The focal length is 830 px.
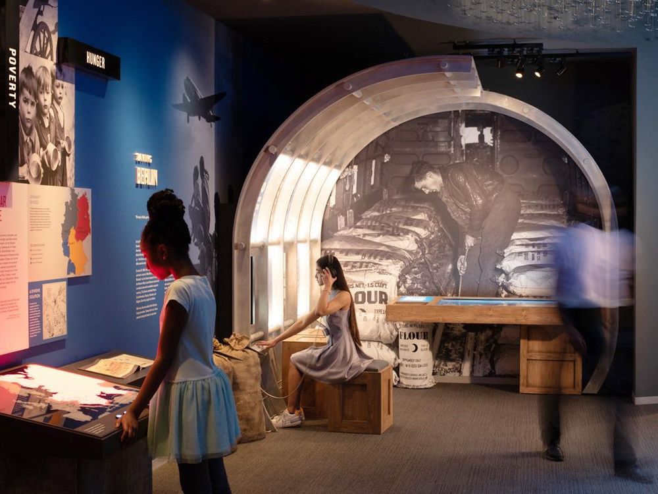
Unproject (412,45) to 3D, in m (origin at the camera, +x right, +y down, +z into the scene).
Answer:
(0.88, -2.14, 8.84)

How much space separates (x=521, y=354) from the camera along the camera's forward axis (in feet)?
29.6

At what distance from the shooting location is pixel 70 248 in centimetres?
497

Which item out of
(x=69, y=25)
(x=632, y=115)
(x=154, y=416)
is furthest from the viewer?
(x=632, y=115)

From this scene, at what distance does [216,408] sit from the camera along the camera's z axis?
11.7 ft

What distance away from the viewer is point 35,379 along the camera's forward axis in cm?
429

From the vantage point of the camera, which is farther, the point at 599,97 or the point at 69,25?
the point at 599,97

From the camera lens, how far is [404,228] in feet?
32.1

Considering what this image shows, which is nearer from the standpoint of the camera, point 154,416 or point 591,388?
point 154,416

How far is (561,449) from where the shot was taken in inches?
262

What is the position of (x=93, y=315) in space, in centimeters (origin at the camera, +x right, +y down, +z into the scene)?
(-151, 44, 532)

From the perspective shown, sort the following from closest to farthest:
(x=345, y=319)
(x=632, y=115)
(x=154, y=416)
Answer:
(x=154, y=416) < (x=345, y=319) < (x=632, y=115)

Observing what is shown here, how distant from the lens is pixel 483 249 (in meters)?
9.69

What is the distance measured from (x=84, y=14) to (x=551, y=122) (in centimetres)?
552

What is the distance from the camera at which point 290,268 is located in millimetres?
9062

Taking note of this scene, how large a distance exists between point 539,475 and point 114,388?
3.18 meters

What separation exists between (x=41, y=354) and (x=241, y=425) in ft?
7.88

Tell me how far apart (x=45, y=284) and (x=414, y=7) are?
420 centimetres

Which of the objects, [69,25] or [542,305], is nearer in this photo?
[69,25]

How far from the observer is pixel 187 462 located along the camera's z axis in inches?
137

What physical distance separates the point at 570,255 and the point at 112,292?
3242 millimetres

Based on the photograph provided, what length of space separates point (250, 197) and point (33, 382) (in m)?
3.65

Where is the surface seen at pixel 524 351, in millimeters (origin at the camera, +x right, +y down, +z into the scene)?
(2120, 1130, 9016)
